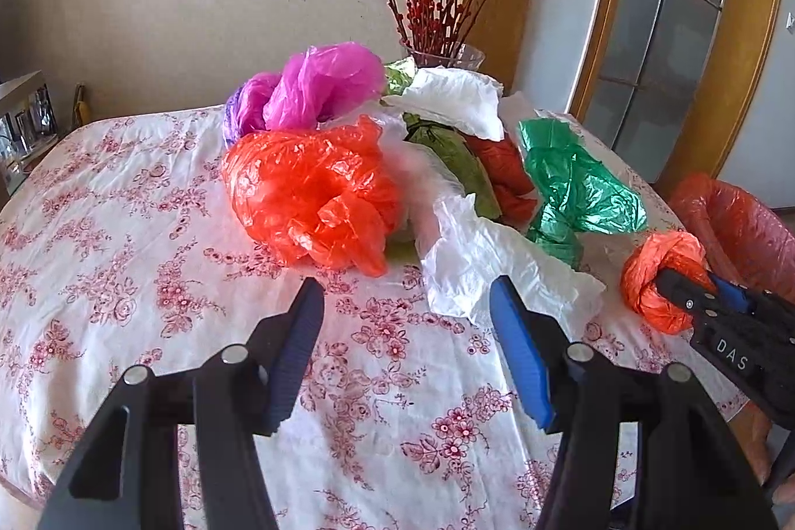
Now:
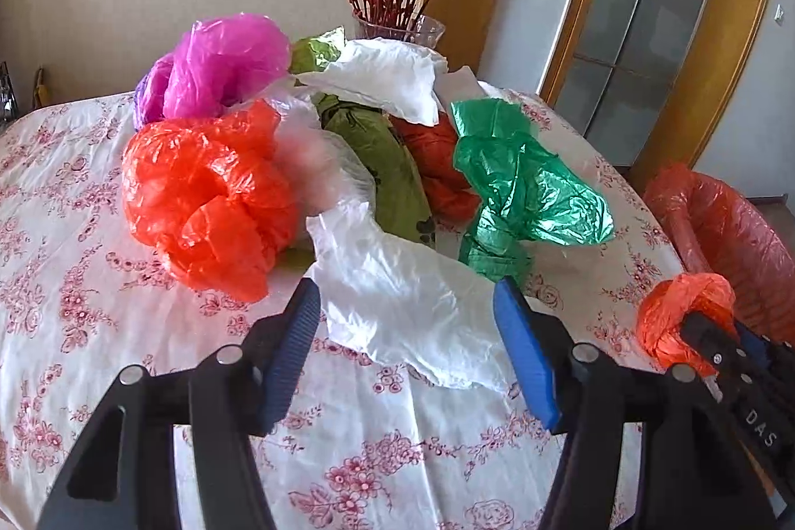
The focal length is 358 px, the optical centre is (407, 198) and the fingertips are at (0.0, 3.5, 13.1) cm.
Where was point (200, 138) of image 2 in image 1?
[324, 144]
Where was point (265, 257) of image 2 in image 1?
[382, 242]
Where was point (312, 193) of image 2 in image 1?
[413, 192]
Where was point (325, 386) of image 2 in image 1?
[428, 350]
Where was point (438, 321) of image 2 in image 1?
[524, 287]
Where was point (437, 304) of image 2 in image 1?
[524, 271]
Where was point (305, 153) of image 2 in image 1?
[404, 160]
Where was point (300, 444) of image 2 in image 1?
[409, 400]
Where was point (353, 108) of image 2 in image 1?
[431, 126]
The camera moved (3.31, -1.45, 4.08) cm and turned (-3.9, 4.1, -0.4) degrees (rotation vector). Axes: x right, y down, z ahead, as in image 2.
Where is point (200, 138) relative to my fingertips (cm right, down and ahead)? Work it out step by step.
In image 1: (324, 144)
Lens distortion: too large to triangulate
Depth by eye ≈ 13.3 cm
Right of the camera ≈ -8.8 cm
Down from the camera ≈ -2.5 cm
Offset = (right, down, depth) − fingertips = (-8.8, -2.5, 13.3) − (0.0, 3.5, 13.1) = (-8.8, -6.0, 0.2) cm
Between the fingers? no
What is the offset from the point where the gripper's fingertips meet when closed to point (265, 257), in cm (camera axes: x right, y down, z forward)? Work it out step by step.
In image 1: (382, 242)
Lens distortion: too large to triangulate
Depth by eye ≈ 13.9 cm
Right of the camera ≈ -5.9 cm
Down from the camera ≈ 2.4 cm
Offset = (right, down, depth) − fingertips = (-5.9, 2.4, 13.9) − (0.0, 3.5, 13.1) = (-5.9, -1.1, 0.8) cm
Between the fingers? no
